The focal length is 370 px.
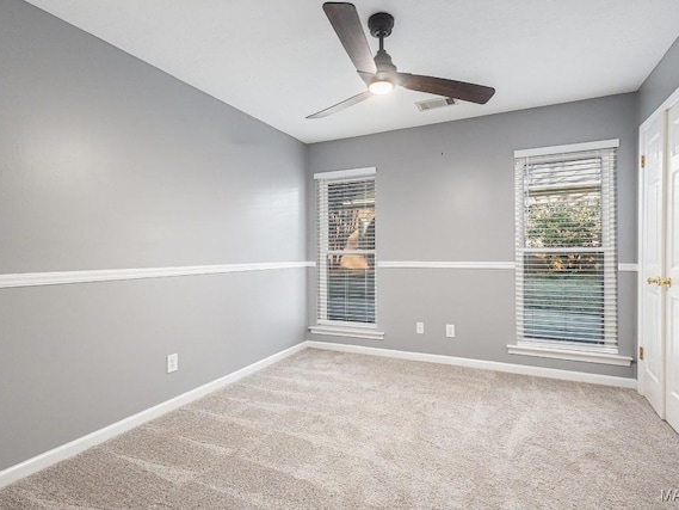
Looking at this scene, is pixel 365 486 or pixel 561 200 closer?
pixel 365 486

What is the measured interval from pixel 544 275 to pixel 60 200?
3738mm

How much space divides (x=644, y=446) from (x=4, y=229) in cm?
372

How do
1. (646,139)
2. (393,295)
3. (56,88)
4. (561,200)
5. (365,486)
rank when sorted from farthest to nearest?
(393,295), (561,200), (646,139), (56,88), (365,486)

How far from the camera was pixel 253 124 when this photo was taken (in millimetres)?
3687

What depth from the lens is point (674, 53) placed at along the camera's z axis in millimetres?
2265

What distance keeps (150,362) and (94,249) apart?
878 millimetres

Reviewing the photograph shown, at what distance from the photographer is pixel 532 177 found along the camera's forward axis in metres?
3.44

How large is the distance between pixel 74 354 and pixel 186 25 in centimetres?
203

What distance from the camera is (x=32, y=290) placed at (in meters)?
2.08

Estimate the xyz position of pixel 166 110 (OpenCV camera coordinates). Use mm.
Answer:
(-1272, -1067, 2822)

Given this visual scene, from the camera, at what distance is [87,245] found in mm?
2328

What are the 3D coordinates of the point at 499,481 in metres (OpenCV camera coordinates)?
(0.81, 1.14, 1.84)

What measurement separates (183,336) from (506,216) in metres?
3.04

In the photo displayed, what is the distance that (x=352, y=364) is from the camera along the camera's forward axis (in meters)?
3.83

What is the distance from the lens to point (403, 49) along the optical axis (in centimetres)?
243

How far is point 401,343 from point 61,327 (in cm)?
296

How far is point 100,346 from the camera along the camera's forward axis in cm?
238

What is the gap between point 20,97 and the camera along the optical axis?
6.67 feet

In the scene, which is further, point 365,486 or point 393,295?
point 393,295

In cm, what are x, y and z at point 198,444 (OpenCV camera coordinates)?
(-85, 115, 230)

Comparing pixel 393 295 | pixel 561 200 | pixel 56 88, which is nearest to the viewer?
pixel 56 88

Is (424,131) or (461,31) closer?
(461,31)
